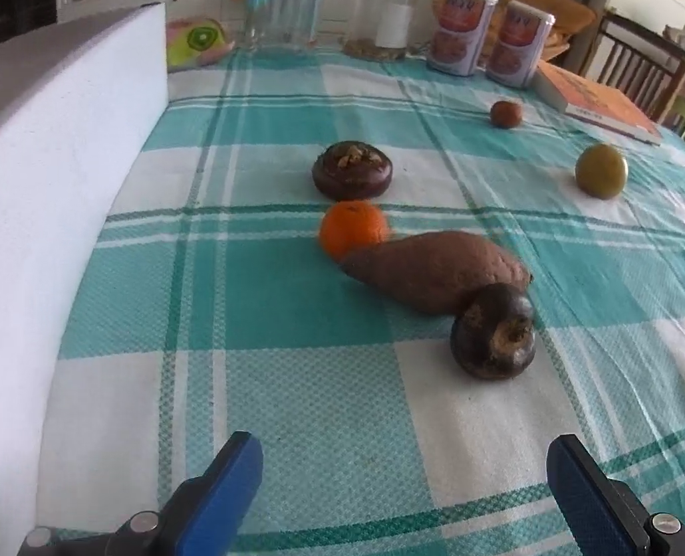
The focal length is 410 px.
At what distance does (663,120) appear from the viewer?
4.806 ft

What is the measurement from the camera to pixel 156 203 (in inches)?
9.14

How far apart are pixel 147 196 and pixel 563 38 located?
2.320m

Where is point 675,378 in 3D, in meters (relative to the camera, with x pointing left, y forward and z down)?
(-0.197, 0.180, 0.055)

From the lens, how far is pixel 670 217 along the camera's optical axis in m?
0.317

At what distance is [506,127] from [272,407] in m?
0.348

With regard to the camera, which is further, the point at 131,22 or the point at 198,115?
the point at 198,115

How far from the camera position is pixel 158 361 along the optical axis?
0.161 metres

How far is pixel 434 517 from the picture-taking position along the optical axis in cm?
12.8

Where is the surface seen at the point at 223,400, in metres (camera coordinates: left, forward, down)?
(0.048, 0.154, 0.047)

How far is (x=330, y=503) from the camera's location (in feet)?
0.427

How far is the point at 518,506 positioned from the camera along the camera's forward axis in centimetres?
13.0

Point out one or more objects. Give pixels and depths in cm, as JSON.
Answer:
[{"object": "checked tabletop", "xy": [640, 353], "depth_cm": 19.0}, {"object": "sweet potato", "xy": [441, 271], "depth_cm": 17.4}, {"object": "green-yellow fruit", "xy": [602, 171], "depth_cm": 28.9}, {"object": "chocolate donut", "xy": [352, 171], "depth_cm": 23.6}, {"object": "tangerine", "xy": [354, 228], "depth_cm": 19.8}, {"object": "dark mangosteen", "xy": [494, 331], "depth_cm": 15.8}]

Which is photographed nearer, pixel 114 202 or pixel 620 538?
pixel 620 538

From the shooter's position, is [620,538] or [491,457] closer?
[620,538]

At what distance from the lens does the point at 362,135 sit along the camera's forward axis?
0.310 metres

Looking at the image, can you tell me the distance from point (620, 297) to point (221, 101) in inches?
14.00

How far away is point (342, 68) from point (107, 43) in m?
0.297
